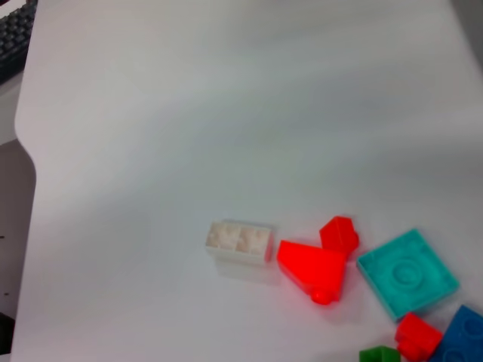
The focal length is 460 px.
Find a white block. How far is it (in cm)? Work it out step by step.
Position in the image: (240, 242)
Endpoints: (207, 237), (272, 246)
Apparent span = √((272 - 207)² + (246 - 237)²) = 66 px
Physical span ≈ 3.3 cm
Depth = focal length × physical span / apparent span = 460 × 3.3 / 66 = 23.0 cm
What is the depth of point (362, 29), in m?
0.301
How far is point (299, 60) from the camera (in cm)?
29.7
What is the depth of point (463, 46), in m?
0.273
